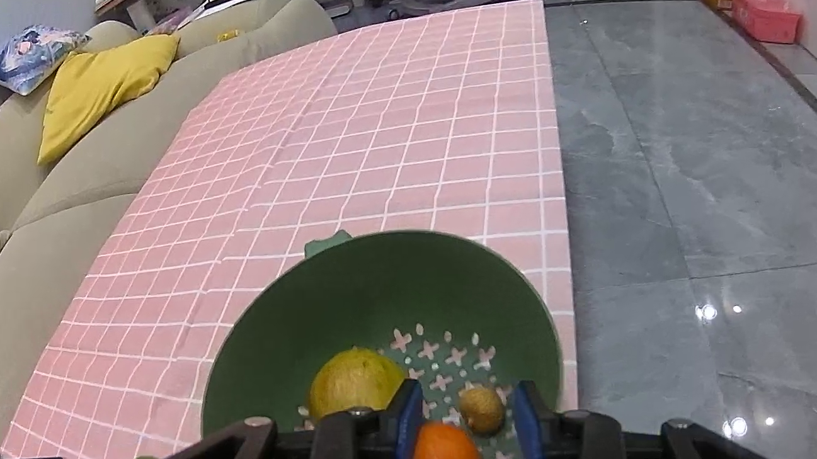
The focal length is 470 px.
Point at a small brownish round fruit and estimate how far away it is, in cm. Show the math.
Pixel: (480, 405)
Endpoints: (469, 389), (496, 432)
Span in pixels = sqrt((496 - 469)**2 + (432 - 389)**2) = 51 px
True span ~ 3.0 cm
Distance from the camera = focal length * true span / span in pixels = 470 * 3.0 / 51 = 27.6 cm
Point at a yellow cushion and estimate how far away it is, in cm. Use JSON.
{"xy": [92, 84], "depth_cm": 93.7}
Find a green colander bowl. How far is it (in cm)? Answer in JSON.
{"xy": [431, 300], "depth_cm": 30.8}
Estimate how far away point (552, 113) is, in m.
0.483
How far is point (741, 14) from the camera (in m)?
1.417
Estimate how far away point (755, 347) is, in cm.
68.5
